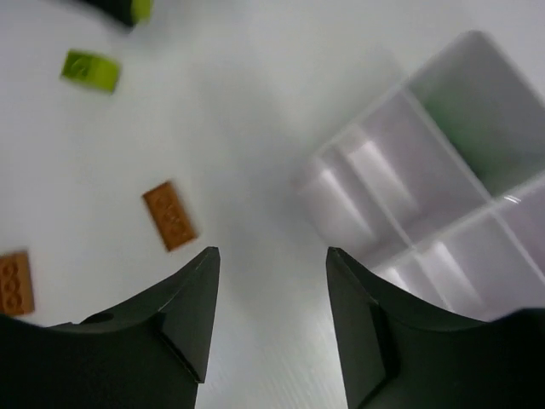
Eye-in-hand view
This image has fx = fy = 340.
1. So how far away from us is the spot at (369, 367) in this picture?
approx. 87 millimeters
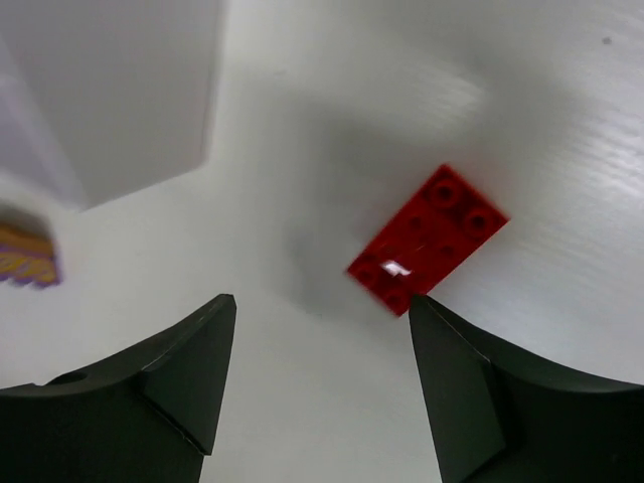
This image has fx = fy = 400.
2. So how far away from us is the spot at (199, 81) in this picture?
approx. 173 millimeters
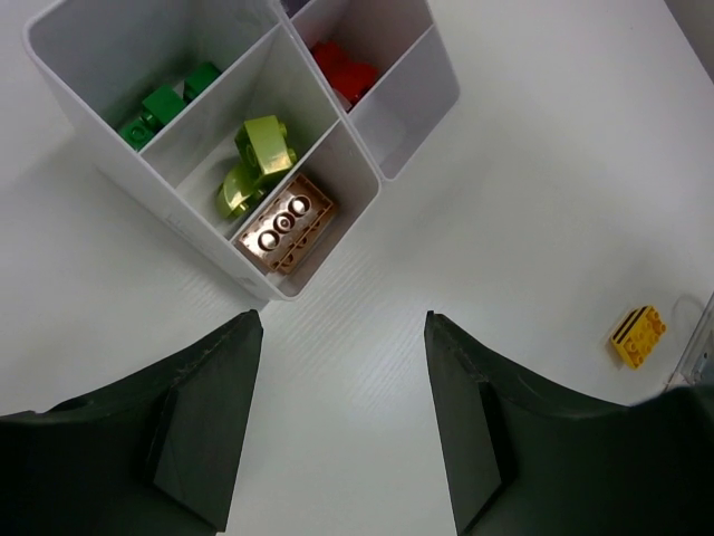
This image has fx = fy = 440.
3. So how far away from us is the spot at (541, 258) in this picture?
approx. 408 millimeters
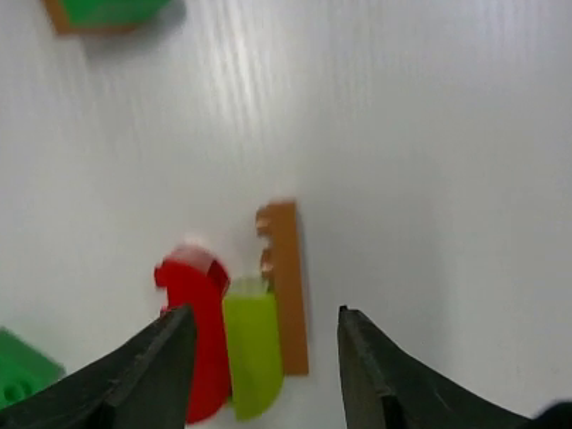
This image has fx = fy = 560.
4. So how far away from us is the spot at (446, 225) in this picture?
approx. 220 millimeters
